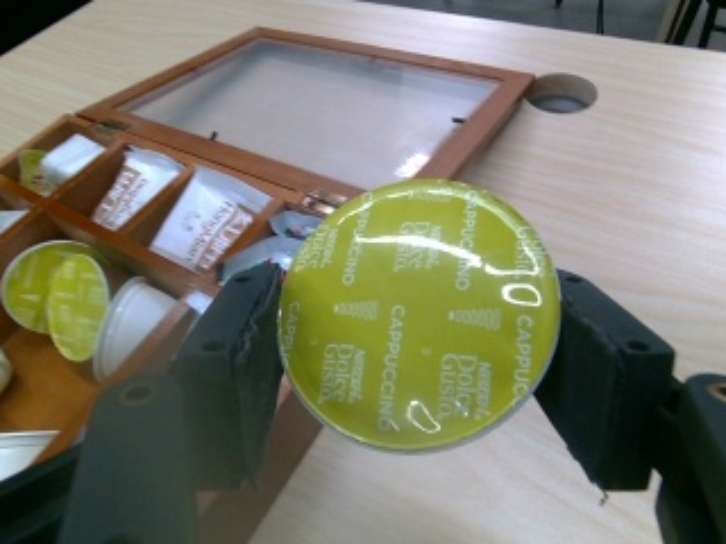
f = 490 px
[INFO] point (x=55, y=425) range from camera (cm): 24.2
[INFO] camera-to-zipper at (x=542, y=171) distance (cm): No zipper in view
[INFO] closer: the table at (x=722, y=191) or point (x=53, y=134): table at (x=722, y=191)
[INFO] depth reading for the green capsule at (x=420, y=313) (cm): 8.4
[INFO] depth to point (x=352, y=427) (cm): 8.2
